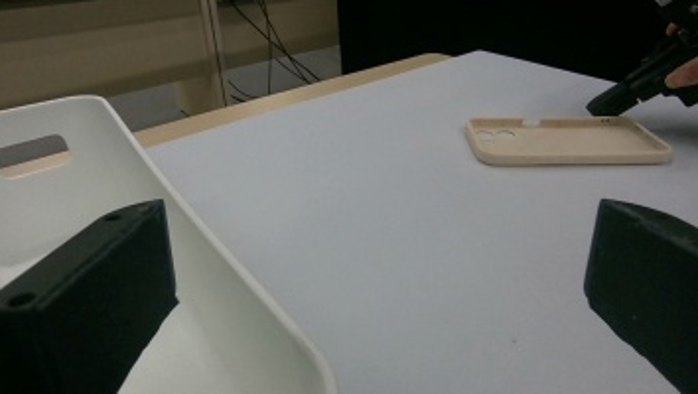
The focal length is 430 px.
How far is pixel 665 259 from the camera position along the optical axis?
2.86 inches

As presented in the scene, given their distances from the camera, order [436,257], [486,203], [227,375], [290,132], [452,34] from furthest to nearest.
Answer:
[452,34] → [290,132] → [486,203] → [436,257] → [227,375]

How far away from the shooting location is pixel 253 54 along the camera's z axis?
161.3cm

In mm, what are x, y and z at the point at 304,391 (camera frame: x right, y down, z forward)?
(-13, 56, 124)

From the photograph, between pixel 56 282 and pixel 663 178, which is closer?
pixel 56 282

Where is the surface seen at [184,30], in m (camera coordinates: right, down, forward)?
(-0.560, -0.567, 1.426)

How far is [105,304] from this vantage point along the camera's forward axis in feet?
0.22

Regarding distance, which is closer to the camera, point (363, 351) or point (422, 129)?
point (363, 351)

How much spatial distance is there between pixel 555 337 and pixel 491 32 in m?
1.05

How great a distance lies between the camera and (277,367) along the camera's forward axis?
0.467 ft

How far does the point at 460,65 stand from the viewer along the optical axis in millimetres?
617

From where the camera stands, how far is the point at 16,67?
1.19 meters

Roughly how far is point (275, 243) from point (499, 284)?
0.15 m

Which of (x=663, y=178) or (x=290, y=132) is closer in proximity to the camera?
(x=663, y=178)

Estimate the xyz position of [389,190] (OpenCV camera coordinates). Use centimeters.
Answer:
(3.2, -0.6, 34.6)

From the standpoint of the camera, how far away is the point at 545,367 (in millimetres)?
213

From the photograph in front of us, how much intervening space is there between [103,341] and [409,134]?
387mm

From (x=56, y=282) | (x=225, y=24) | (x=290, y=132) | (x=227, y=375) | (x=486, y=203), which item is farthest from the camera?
(x=225, y=24)

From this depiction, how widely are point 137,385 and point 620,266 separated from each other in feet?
0.70

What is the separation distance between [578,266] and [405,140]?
0.20 meters

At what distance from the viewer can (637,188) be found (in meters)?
0.34

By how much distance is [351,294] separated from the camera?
253 millimetres

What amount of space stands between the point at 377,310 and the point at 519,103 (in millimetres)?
356
